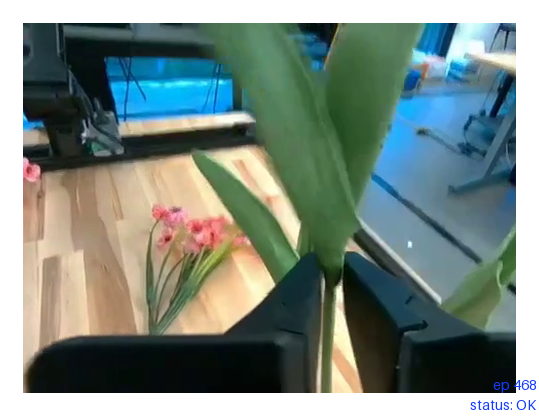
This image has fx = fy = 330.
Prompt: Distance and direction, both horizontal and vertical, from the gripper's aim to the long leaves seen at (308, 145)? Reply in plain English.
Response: 9 millimetres to the left and 38 millimetres up in the gripper frame.

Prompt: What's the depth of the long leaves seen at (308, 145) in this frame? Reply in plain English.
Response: About 101 millimetres from the camera.

